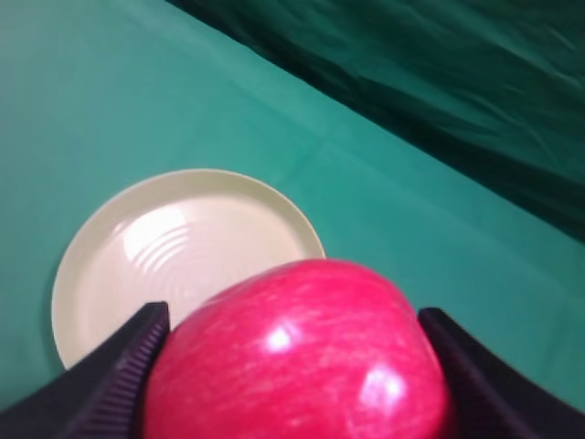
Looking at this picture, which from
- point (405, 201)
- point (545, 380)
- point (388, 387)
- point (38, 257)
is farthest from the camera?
point (405, 201)

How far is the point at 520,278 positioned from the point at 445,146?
5.42 inches

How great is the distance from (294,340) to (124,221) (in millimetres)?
285

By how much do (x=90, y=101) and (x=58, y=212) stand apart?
0.12 metres

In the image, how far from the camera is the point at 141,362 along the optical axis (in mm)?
95

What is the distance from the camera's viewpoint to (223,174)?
0.36 metres

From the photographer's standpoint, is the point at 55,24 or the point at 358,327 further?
the point at 55,24

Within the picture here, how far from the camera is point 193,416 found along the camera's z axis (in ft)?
0.26

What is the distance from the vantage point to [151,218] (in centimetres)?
34.7

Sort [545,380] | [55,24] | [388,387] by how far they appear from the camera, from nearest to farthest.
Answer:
[388,387] < [545,380] < [55,24]

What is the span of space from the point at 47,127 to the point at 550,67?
0.40m

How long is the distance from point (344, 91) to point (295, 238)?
0.19 m

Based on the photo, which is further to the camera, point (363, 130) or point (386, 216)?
point (363, 130)

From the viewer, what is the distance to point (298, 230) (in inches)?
13.41

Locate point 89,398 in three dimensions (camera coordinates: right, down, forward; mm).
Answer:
(-34, 31, 76)

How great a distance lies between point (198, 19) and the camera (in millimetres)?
494

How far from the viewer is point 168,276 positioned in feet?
1.06

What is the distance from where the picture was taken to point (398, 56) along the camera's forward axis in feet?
1.29

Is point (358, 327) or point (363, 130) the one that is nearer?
point (358, 327)

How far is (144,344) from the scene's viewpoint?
9.7cm

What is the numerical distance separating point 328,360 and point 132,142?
1.164ft

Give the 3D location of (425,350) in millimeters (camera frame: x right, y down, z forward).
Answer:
(28, 29, 94)

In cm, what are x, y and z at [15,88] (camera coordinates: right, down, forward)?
(-25.5, -11.5, 42.1)
